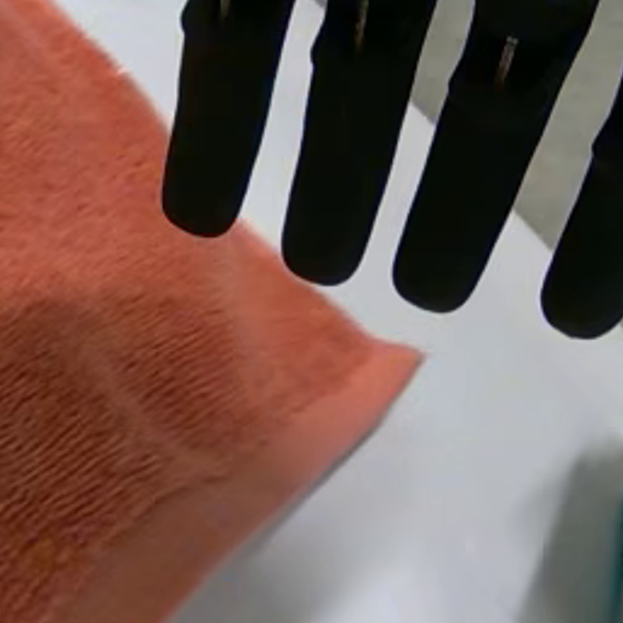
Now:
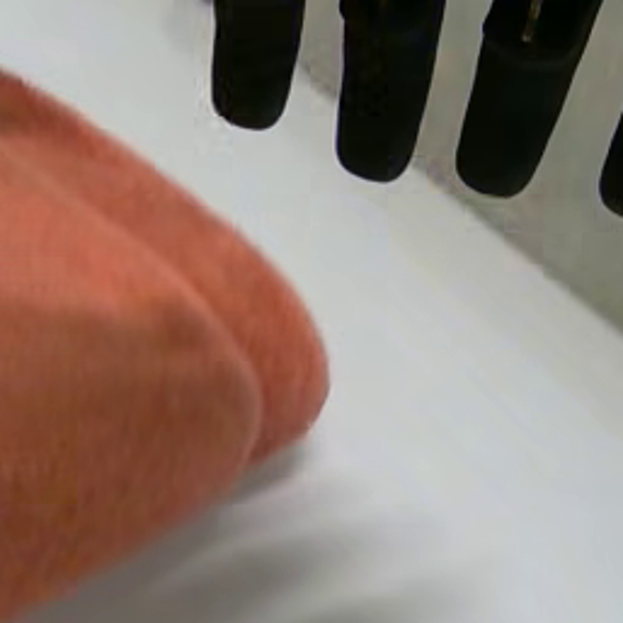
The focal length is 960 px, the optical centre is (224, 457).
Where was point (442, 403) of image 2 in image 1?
out of view
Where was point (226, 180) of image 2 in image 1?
out of view
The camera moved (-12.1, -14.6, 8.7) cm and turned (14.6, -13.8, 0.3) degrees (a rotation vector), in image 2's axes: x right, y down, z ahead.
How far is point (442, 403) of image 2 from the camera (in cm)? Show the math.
In image 1: out of view, so can't triangulate
Depth ≈ 38.5 cm
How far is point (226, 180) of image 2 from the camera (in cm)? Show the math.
In image 1: out of view, so can't triangulate
Depth ≈ 47.4 cm
